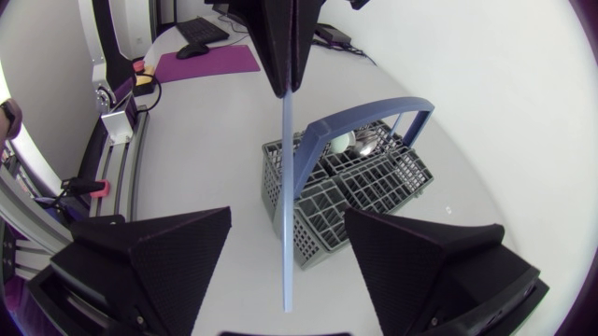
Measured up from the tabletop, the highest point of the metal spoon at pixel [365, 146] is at 0.147 m.
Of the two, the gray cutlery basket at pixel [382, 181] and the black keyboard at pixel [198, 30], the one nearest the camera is the gray cutlery basket.
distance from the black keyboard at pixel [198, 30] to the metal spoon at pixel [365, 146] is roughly 0.954 m
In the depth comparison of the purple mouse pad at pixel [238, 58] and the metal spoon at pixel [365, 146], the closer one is the metal spoon.
